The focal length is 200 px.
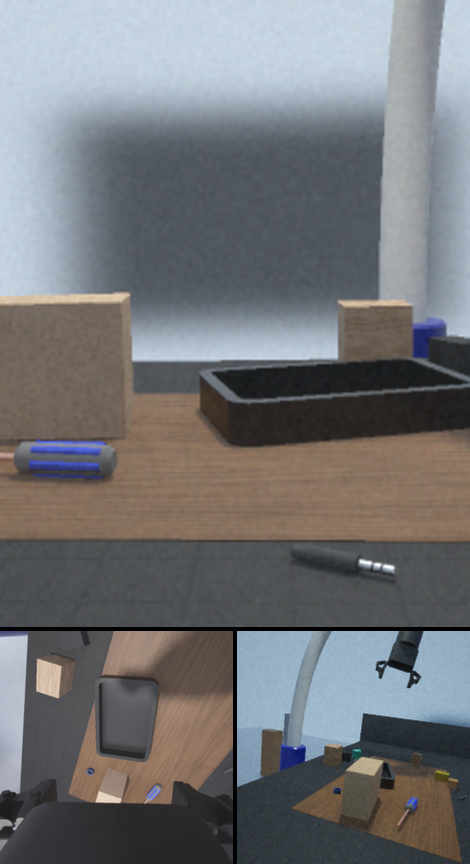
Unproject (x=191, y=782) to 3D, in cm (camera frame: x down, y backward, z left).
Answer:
(7.7, -43.8, -16.5)

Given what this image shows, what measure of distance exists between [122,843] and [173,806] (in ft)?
0.091

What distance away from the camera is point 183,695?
0.348m

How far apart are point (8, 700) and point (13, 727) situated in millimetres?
212

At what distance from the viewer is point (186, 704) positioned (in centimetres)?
35.4

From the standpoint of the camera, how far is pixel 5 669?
4.024ft

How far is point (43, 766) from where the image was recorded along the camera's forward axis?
0.507 m

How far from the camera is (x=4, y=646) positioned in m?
1.151

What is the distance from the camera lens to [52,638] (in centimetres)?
34.1

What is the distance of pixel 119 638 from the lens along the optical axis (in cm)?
32.1

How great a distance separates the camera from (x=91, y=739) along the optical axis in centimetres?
43.3

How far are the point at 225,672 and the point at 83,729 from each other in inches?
11.04

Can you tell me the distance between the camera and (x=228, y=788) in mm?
428

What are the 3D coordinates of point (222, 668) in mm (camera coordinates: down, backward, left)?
(-125, -315, -168)

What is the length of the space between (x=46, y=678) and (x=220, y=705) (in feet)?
0.978

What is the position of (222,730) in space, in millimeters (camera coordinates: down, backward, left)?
(-31, -366, -193)

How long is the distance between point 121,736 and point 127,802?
19.4 centimetres
